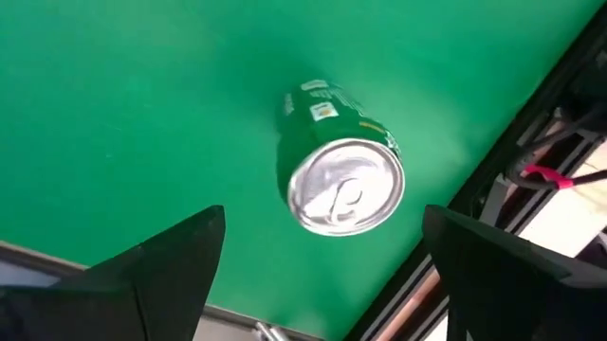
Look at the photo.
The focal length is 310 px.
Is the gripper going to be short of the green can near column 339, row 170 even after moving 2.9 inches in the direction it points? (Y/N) N
